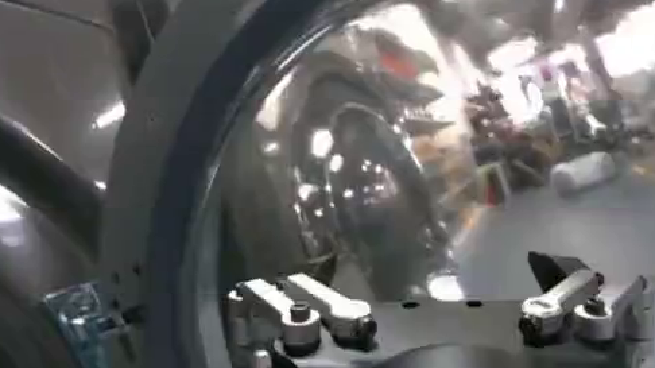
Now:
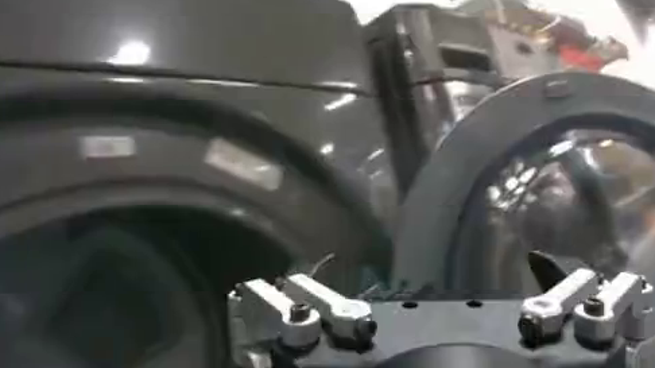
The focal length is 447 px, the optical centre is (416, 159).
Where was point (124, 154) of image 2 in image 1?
out of view
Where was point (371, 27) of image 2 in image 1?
out of view
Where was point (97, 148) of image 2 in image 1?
out of view
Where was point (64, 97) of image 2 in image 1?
out of view
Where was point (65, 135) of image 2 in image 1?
out of view
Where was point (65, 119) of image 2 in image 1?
out of view
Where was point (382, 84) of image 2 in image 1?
[135, 32]
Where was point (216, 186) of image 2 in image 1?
out of view
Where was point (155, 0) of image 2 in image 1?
out of view
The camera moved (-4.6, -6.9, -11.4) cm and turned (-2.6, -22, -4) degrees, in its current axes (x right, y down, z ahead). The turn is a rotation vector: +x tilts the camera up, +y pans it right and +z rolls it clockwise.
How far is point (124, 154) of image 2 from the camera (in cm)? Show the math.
Same point in image 1: out of view, so can't triangulate
Depth ≈ 35.4 cm
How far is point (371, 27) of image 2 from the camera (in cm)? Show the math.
Same point in image 1: out of view, so can't triangulate
Depth ≈ 71.3 cm
